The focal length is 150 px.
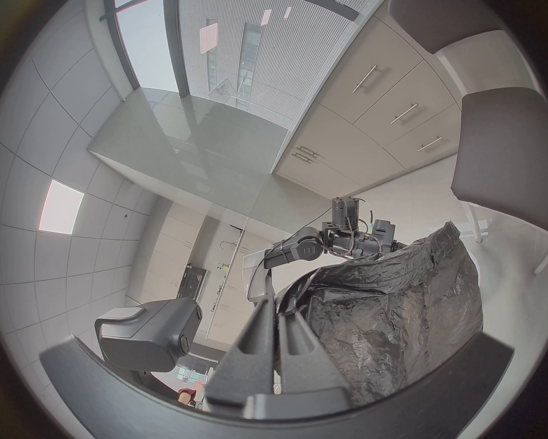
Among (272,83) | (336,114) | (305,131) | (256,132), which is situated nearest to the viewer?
(336,114)

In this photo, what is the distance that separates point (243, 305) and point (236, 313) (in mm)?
224

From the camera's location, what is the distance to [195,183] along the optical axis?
1122 millimetres

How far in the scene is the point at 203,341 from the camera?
7.917 ft

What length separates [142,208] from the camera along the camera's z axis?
2301 millimetres

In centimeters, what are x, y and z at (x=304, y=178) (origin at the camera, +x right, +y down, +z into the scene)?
(25.8, -35.7, 123.8)

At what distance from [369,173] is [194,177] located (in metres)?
1.343

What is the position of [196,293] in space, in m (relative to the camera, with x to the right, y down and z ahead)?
(-1.536, 1.448, 2.524)

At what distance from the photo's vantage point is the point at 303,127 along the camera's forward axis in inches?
28.98

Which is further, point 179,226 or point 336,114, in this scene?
point 179,226

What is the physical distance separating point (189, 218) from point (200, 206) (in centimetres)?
130.8

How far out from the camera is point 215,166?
46.55 inches

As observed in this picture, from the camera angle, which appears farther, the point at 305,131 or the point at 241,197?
the point at 241,197

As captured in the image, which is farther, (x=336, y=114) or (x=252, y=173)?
(x=252, y=173)

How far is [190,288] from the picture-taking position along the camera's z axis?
2.489m

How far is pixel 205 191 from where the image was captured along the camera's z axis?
1.135 metres

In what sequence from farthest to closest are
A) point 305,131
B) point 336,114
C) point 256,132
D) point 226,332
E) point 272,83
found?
point 226,332 > point 256,132 > point 272,83 > point 305,131 > point 336,114

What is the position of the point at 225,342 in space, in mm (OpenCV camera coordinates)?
(-921, 2297, 2202)

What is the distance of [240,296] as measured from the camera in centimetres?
244.0

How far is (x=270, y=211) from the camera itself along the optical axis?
125.5cm

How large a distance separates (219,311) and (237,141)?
8.701 ft

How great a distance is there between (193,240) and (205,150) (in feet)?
6.211

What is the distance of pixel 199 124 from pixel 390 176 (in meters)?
1.711
